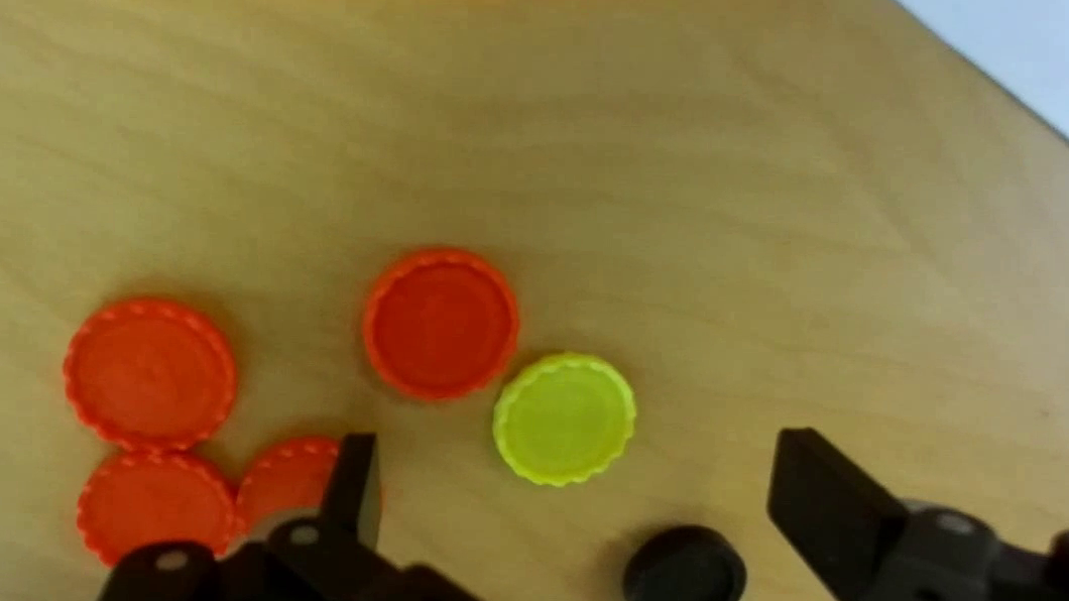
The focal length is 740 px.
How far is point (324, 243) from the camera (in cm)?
14.3
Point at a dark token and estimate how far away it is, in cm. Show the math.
Location: (684, 573)
Opposite edges: (624, 570), (745, 570)
Size in pixels = 745 - 624 = 121 px
Physical size ≈ 3.1 cm
Distance = focal length * physical size / size in pixels = 740 * 3.1 / 121 = 19.0 cm
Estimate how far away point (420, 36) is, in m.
0.130
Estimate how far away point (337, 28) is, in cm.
12.8
